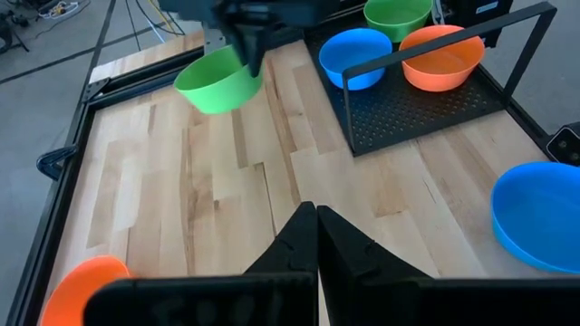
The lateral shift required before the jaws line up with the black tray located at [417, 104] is 0.18 m to the right.
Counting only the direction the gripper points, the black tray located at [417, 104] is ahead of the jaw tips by 0.37 m.
